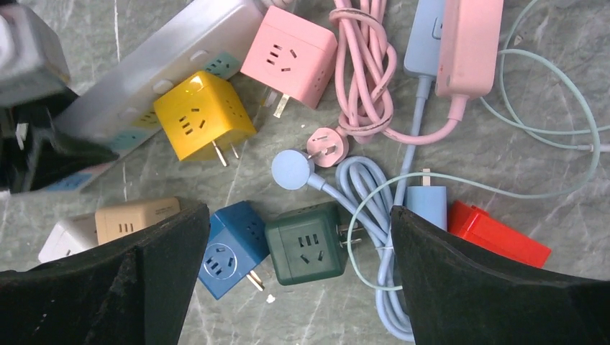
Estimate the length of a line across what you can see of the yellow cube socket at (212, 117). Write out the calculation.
True size ≈ 7.4 cm
Endpoints: (170, 140), (241, 103)
Apparent size = √((241 - 170)² + (140 - 103)²) = 80 px
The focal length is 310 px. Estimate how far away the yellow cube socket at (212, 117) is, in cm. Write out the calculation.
Depth = focal length × true size / apparent size = 310 × 7.4 / 80 = 28.7 cm
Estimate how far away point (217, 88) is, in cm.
27.8
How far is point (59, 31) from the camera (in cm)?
36.1
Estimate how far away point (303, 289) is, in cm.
31.7
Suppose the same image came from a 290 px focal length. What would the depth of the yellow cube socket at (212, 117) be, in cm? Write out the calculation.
Depth = focal length × true size / apparent size = 290 × 7.4 / 80 = 26.8 cm
